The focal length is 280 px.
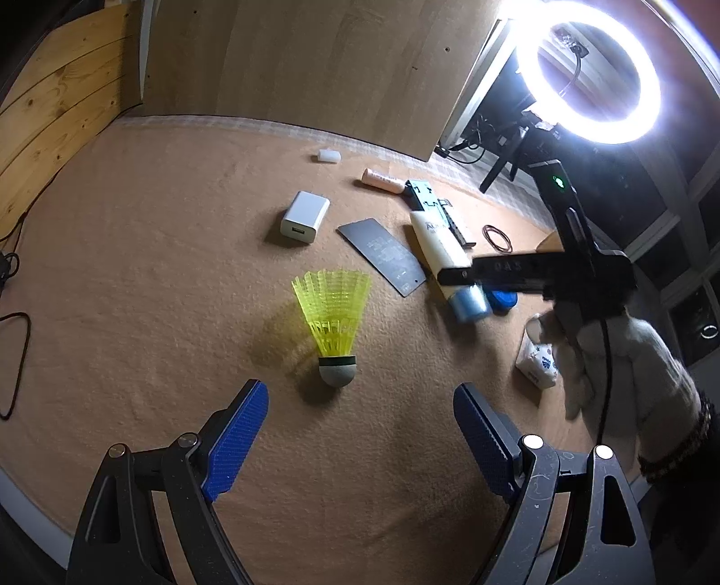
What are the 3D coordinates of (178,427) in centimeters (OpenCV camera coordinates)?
(-12.8, 8.3, 14.9)

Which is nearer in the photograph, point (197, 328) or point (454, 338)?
point (197, 328)

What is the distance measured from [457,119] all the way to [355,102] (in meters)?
0.218

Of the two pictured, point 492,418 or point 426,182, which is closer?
point 492,418

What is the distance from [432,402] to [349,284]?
120mm

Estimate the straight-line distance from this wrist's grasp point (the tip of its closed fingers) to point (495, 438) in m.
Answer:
0.071

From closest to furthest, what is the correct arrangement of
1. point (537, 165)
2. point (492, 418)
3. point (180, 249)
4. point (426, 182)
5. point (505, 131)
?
point (492, 418) → point (537, 165) → point (180, 249) → point (426, 182) → point (505, 131)

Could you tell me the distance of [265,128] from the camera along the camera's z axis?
0.346m

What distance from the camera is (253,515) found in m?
0.137

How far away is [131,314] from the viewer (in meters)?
0.171

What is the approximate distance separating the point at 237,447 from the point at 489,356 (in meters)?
0.249

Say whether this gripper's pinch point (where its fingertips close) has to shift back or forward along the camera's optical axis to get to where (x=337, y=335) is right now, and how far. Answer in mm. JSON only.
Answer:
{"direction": "forward", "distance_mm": 58}

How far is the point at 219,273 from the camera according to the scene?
0.705 feet

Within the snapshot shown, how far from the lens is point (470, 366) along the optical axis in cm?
24.6

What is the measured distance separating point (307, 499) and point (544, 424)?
25.6 centimetres

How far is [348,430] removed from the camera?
18.7 centimetres

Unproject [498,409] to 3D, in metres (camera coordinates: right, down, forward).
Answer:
(0.133, 0.099, 0.233)

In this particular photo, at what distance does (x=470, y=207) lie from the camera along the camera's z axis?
1.269 ft

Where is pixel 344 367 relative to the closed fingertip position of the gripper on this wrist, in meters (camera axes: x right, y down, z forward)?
(-0.012, 0.006, 0.055)

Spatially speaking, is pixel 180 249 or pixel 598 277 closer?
pixel 598 277

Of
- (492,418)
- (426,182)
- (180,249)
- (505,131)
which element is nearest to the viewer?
(492,418)

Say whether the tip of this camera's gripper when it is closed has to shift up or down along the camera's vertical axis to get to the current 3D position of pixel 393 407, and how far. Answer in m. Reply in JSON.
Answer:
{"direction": "down", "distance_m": 0.044}

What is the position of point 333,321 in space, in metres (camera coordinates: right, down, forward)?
(-0.019, 0.009, 0.186)

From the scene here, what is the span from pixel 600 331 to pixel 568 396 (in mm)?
58

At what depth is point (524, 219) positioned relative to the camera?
44.1 cm

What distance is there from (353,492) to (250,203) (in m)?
0.283

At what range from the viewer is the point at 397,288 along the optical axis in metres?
0.263
